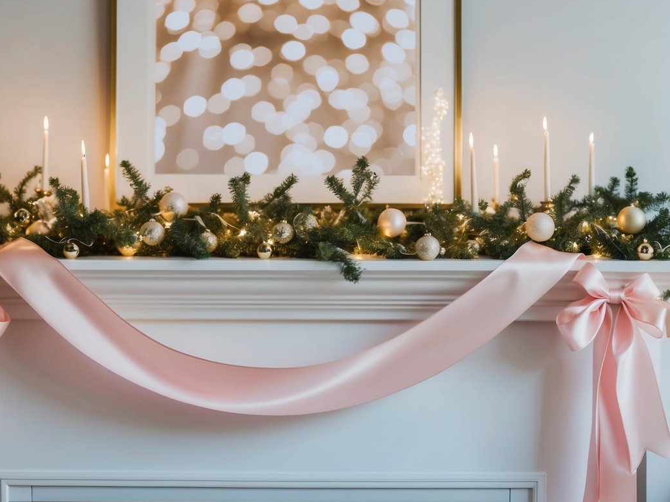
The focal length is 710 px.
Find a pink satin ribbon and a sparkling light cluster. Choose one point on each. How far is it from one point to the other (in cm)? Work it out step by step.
Pink satin ribbon: at (275, 385), depth ≈ 127.6 cm
Sparkling light cluster: at (434, 150), depth ≈ 158.6 cm
Offset across the image ≈ 58.5 cm
Depth offset = 158.6 - 127.6 = 31.0 cm
Total distance = √(offset across the image² + depth offset²) = √(58.5² + 31.0²) = 66.2 cm
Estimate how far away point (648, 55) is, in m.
1.62
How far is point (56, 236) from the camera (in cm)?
131.9
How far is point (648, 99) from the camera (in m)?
1.62
